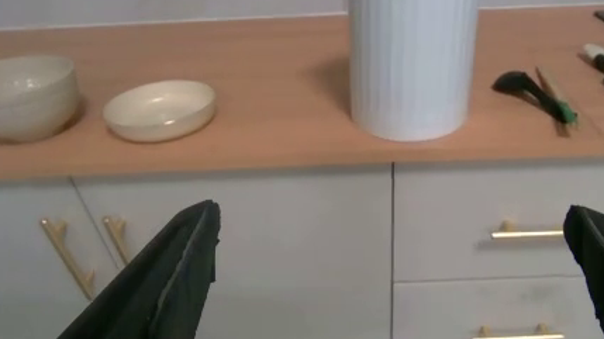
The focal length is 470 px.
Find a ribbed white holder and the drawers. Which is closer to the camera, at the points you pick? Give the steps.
Ribbed white holder: at (413, 54), depth ≈ 43.1 cm
Drawers: at (532, 286), depth ≈ 63.2 cm
Compare the depths: 43.1 < 63.2
Answer: ribbed white holder
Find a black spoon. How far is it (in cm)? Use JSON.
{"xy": [511, 82], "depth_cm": 56.1}
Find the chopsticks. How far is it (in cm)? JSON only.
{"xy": [551, 93], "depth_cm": 55.6}
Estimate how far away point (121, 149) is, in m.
0.494
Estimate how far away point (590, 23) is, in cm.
80.0
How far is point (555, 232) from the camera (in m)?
0.563
